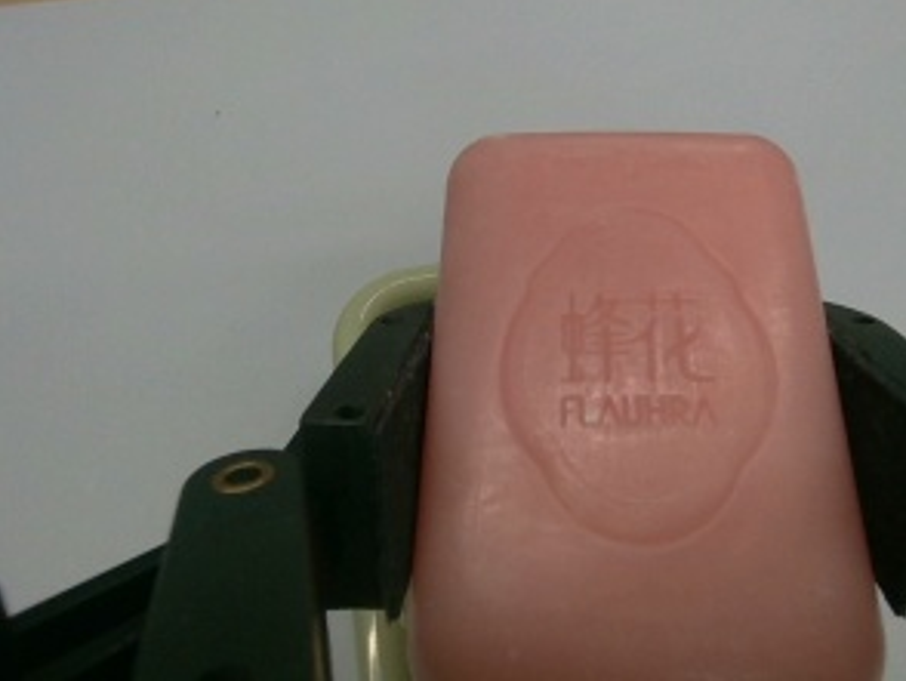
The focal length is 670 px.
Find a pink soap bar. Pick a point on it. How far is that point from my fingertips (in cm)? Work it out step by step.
Where the fingertips would meet: pixel (605, 356), depth: about 11.4 cm
Pink soap bar: pixel (642, 543), depth: about 7.2 cm
Ahead = object depth - fingertip depth = 7.2 - 11.4 = -4.2 cm
Right of the fingertips: about 0.1 cm
Down from the fingertips: about 1.8 cm
Total distance = sqrt(ahead^2 + right^2 + down^2) = sqrt((-4.2)^2 + 0.1^2 + 1.8^2) = 4.6 cm
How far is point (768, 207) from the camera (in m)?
0.091
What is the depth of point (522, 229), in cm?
8.9
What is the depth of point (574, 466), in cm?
7.6
